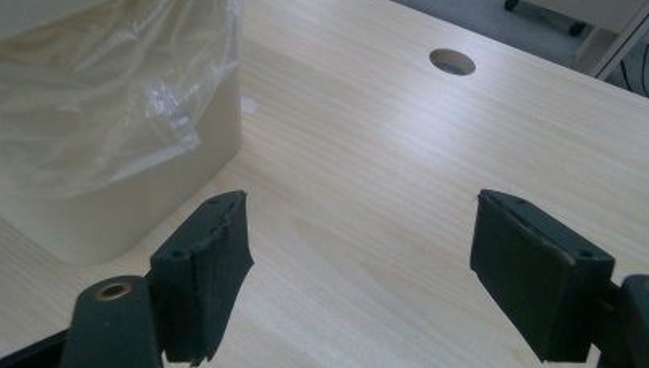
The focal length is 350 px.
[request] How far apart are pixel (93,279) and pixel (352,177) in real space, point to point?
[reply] about 7 inches
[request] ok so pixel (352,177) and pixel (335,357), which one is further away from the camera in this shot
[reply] pixel (352,177)
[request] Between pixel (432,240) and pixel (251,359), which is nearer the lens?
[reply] pixel (251,359)
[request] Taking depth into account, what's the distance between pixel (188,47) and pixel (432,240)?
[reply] about 7 inches
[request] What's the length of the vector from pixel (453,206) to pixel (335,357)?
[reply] about 5 inches
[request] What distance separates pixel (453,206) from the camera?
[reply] about 10 inches
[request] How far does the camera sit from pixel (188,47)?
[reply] about 6 inches
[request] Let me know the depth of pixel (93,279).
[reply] about 8 inches
